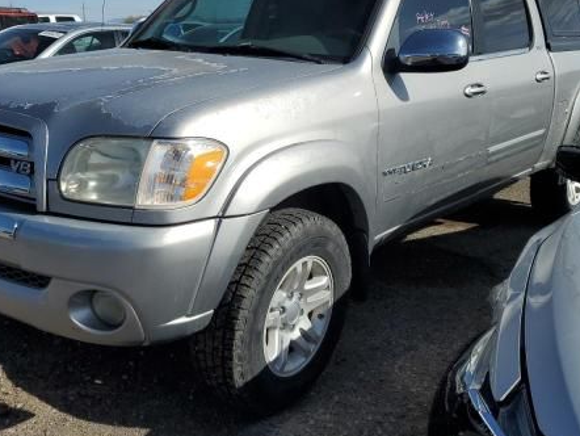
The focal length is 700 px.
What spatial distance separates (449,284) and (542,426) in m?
2.95

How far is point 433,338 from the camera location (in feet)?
11.9

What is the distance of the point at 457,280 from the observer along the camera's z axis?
4.44m

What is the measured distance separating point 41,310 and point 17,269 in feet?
0.59

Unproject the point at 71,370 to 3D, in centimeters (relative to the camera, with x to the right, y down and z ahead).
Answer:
(-98, 68, 315)

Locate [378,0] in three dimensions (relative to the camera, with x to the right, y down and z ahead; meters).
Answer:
(0.41, -1.01, 3.26)

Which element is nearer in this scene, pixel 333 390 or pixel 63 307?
pixel 63 307

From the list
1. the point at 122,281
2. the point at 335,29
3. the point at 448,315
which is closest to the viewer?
the point at 122,281

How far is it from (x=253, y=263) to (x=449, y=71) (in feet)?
4.88

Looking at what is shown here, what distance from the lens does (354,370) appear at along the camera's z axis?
325cm

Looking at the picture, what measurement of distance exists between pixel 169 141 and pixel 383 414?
1.44m

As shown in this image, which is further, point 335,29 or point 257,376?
point 335,29

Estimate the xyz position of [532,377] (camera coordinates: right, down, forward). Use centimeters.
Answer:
(52, 34, 157)

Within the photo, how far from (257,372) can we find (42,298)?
83 cm

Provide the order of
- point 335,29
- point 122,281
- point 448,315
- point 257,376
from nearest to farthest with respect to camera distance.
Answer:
1. point 122,281
2. point 257,376
3. point 335,29
4. point 448,315

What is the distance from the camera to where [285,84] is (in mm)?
2719

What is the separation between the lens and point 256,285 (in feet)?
8.28

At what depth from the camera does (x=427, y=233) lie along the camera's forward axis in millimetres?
5397

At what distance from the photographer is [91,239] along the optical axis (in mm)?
2222

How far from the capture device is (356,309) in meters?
3.93

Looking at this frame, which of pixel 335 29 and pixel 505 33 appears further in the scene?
pixel 505 33

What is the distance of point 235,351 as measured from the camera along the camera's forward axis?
8.30 ft

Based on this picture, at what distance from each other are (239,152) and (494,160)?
219 centimetres
